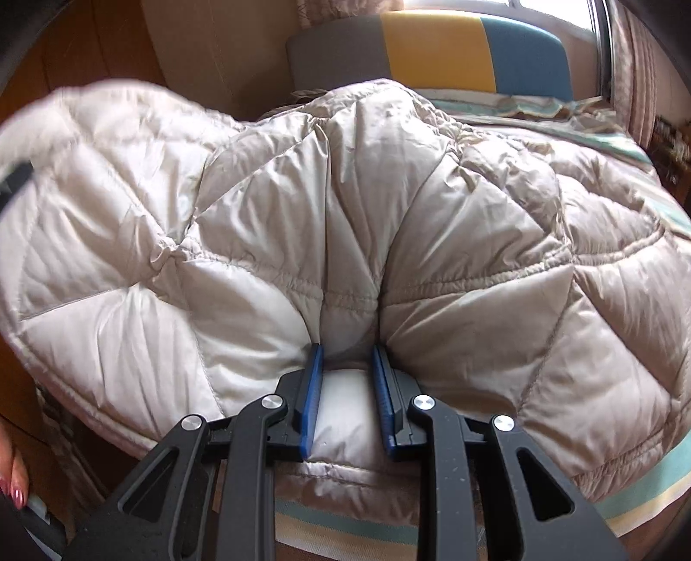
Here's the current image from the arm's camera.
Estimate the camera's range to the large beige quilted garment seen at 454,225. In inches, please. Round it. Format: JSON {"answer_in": 4}
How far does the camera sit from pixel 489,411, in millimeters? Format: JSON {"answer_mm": 87}
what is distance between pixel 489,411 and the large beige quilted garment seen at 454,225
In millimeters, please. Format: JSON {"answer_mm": 78}
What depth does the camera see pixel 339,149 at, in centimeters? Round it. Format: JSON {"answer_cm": 11}
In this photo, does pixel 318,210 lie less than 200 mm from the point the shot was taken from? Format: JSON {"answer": true}
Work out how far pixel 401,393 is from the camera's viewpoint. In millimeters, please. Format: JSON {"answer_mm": 85}
